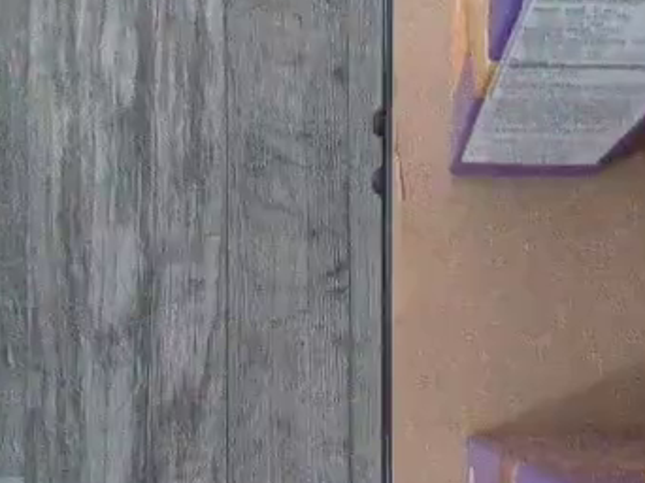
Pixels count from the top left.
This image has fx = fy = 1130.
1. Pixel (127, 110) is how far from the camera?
It's roughly 44.9 cm from the lens.
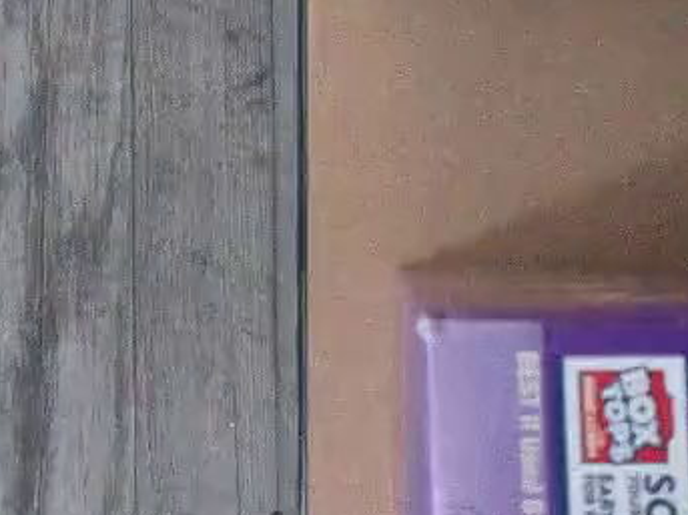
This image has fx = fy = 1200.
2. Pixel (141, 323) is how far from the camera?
It's roughly 40.3 cm from the lens.
